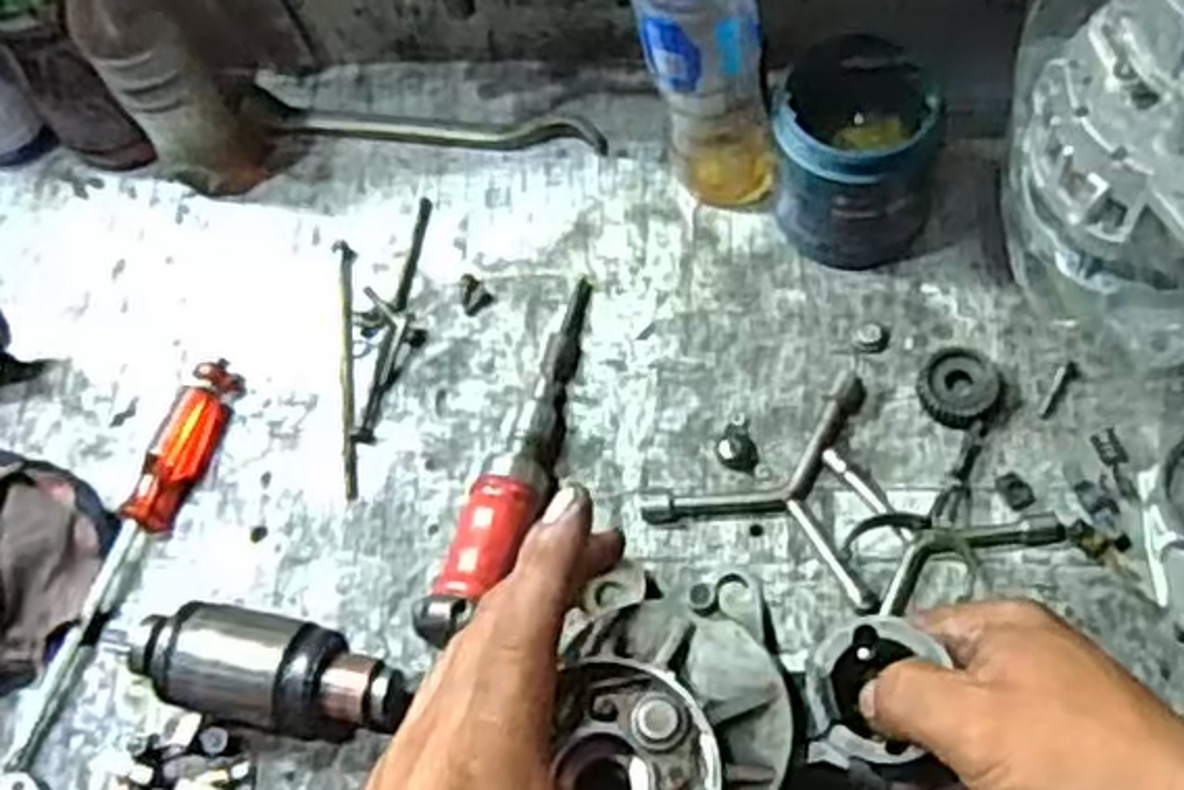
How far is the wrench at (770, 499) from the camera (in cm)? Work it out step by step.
Edges: (857, 372), (857, 613)
Actual size across the line of sight ≈ 12.8 cm
Apparent size = 613 − 372 = 241 px
Focal length ≈ 1240 px
Depth = focal length × actual size ÷ apparent size = 1240 × 12.8 ÷ 241 = 65.9 cm
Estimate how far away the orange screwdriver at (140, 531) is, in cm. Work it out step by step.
Edges: (226, 364), (20, 776)
Actual size across the line of sight ≈ 24.5 cm
Apparent size = √((226 − 20)² + (776 − 364)²) = 461 px
Depth = focal length × actual size ÷ apparent size = 1240 × 24.5 ÷ 461 = 65.9 cm
